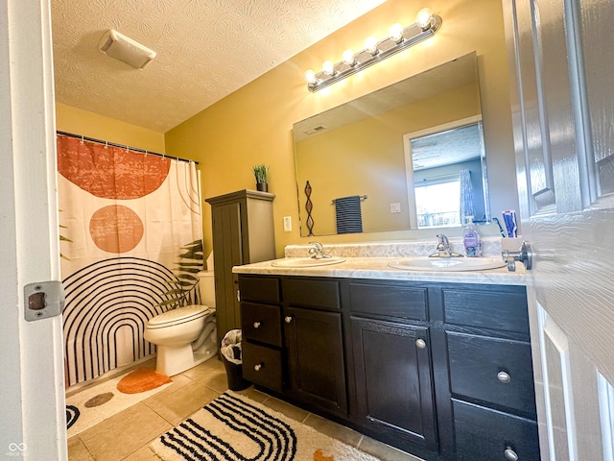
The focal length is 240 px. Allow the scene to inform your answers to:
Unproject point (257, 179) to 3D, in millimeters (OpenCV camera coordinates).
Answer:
(-421, -437, 2072)

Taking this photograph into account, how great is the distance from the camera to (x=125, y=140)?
266cm

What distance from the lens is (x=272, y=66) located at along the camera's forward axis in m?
2.03

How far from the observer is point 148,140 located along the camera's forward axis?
2857 mm

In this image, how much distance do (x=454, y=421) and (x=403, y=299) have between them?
47 centimetres

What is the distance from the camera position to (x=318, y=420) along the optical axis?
4.38 ft

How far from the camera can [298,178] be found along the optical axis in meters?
1.93

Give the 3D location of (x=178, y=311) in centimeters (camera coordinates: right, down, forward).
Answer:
(-108, 69, 206)

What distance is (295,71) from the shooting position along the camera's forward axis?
1932mm

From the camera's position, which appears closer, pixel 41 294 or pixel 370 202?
pixel 41 294

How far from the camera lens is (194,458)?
3.75 ft

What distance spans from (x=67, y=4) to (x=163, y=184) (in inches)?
50.4

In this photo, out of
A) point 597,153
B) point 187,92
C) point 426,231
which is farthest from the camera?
point 187,92

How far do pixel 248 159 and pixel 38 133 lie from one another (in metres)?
1.87

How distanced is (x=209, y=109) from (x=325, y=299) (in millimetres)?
2343

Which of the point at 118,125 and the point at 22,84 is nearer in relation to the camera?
the point at 22,84

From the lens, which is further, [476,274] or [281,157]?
[281,157]

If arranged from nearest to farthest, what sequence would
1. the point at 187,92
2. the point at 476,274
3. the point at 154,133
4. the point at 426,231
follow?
1. the point at 476,274
2. the point at 426,231
3. the point at 187,92
4. the point at 154,133

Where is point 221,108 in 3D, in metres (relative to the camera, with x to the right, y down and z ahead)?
(-0.86, -1.22, 2.42)

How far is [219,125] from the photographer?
245 cm

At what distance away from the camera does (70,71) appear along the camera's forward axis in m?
1.90

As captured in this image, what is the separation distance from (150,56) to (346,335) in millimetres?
2338

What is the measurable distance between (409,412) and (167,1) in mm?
2500
